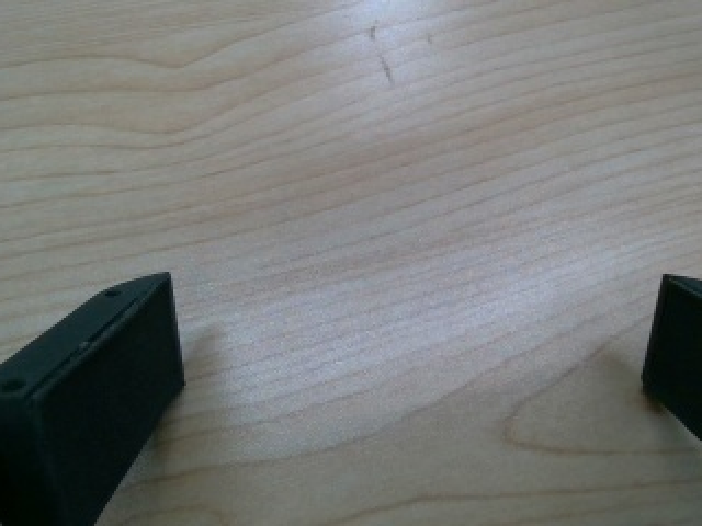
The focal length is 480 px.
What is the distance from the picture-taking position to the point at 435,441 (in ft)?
0.298

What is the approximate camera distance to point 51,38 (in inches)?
5.74

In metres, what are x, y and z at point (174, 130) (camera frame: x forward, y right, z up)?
(0.127, -0.047, 0.035)

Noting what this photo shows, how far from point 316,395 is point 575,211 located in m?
0.074

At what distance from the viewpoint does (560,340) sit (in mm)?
98

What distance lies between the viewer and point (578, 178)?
0.382 ft

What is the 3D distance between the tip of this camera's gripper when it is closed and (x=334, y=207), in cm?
2.8

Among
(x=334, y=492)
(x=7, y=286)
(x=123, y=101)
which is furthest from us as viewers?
(x=123, y=101)

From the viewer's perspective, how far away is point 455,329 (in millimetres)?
100

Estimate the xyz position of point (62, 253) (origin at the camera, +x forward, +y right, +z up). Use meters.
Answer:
(0.112, -0.067, 0.002)

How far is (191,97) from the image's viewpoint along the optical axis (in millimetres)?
133

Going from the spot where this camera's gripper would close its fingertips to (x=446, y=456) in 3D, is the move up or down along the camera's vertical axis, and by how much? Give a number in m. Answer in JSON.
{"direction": "down", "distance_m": 0.029}

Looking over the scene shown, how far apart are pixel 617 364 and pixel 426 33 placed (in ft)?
0.347

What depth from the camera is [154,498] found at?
0.089 meters

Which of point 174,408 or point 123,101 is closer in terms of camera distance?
point 174,408

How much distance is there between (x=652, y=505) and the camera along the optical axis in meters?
0.084

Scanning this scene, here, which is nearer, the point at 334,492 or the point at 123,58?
the point at 334,492

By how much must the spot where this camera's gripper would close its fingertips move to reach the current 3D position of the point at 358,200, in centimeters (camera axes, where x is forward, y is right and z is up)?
(0.3, -1.2, 2.3)

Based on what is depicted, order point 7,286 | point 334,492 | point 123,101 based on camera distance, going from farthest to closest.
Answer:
point 123,101, point 7,286, point 334,492

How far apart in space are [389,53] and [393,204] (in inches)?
2.07

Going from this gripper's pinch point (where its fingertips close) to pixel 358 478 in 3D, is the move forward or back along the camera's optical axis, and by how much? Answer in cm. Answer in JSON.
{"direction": "back", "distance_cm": 2.4}

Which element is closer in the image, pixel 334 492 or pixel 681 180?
pixel 334 492

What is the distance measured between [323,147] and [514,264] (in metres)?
0.056

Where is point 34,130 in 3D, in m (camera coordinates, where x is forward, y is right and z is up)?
(0.129, -0.084, 0.035)

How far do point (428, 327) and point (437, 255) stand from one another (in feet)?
0.058

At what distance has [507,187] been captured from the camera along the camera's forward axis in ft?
0.381
